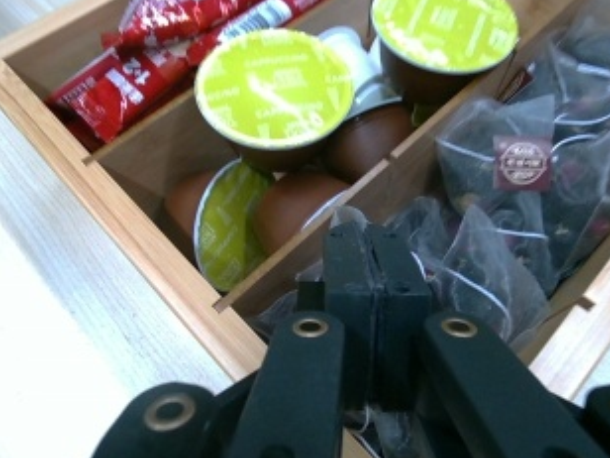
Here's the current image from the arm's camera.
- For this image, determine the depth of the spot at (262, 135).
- 0.137 metres
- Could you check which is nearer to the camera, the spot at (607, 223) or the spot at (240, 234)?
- the spot at (607, 223)
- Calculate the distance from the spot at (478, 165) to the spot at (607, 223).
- 0.045 metres
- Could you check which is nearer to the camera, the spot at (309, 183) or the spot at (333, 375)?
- the spot at (333, 375)
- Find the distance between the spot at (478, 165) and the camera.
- 0.153 metres
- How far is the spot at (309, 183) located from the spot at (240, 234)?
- 0.034 metres
